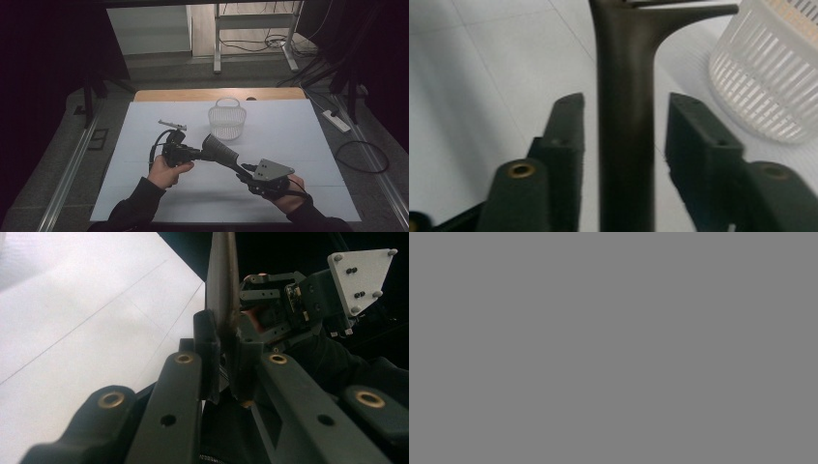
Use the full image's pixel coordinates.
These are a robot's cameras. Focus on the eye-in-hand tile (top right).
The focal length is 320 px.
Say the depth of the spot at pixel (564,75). roughly 27.5 cm
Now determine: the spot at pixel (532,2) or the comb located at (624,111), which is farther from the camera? the spot at pixel (532,2)
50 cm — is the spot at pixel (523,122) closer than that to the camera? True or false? true
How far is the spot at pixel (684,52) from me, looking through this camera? roughly 34.0 cm
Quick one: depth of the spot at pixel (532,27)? roughly 30.0 cm
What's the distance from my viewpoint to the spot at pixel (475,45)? roughly 26.7 cm
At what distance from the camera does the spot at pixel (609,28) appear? roughly 9.0 cm
